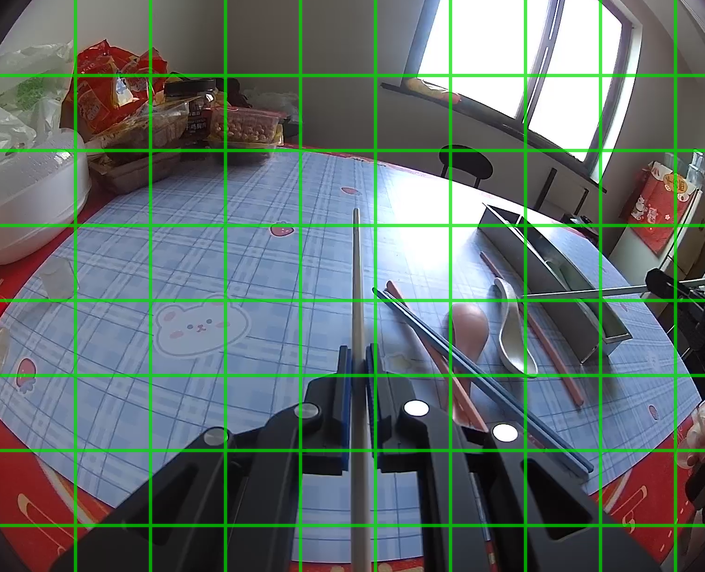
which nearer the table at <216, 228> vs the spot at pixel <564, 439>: spot at pixel <564, 439>
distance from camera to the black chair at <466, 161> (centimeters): 107
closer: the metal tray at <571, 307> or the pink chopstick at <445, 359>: pink chopstick
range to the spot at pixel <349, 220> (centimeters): 33
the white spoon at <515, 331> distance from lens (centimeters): 21
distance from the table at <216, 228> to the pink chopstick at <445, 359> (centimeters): 23
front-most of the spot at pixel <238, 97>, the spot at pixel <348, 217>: spot at pixel <348, 217>
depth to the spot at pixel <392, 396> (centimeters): 9
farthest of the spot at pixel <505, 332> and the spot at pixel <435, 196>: spot at pixel <435, 196>
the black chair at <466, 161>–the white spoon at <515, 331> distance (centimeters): 109
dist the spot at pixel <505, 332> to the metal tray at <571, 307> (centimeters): 11
